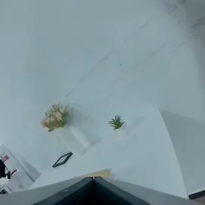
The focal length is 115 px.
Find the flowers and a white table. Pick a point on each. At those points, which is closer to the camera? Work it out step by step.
Flowers: pixel (54, 116), depth: about 58.1 cm
White table: pixel (150, 143), depth: about 32.2 cm
Comparison: 32.2 < 58.1
Closer to the camera: white table
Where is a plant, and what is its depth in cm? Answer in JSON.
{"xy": [116, 123], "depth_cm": 48.6}
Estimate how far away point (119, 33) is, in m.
0.40
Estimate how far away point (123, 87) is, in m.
0.49
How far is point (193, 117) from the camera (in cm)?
42.3
